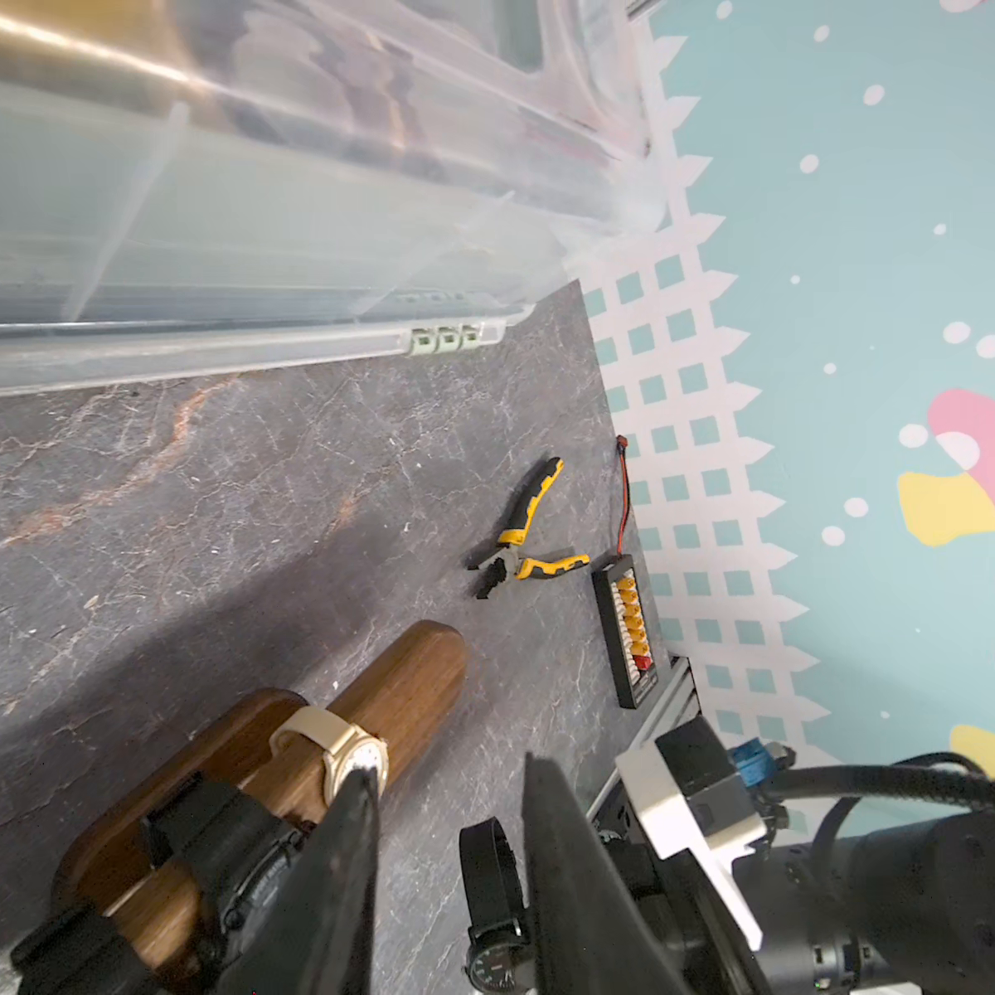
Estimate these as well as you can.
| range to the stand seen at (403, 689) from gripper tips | 18.4cm |
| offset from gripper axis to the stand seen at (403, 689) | 2.2cm left / 12.0cm down |
